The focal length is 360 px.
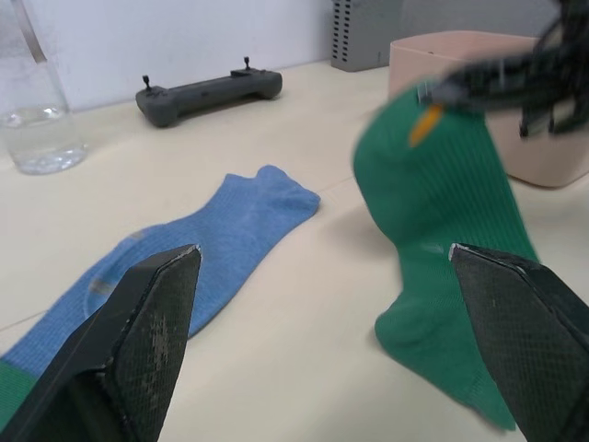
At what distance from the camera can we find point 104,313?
0.211ft

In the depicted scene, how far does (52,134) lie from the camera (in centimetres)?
35.9

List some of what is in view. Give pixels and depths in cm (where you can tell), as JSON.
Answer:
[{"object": "green sock", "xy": [441, 268]}, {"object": "blue sock", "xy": [235, 238], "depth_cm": 27.1}]

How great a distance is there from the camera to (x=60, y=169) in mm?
377

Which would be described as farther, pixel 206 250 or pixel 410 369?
pixel 206 250

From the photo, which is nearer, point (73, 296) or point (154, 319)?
point (154, 319)

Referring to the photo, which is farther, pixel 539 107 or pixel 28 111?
pixel 28 111

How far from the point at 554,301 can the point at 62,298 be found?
0.246 metres

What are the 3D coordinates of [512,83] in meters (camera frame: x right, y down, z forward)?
(0.115, -0.072, 0.190)

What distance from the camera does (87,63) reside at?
50.2 centimetres

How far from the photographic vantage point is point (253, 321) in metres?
0.215

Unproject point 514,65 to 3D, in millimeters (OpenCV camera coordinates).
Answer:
(117, -81, 191)

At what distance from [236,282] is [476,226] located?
151 millimetres

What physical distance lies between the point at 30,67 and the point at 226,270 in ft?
0.872

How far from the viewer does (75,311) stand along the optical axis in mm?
211

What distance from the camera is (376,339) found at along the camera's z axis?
202mm

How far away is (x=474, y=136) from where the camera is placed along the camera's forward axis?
195 mm

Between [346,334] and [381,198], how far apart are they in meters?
0.089
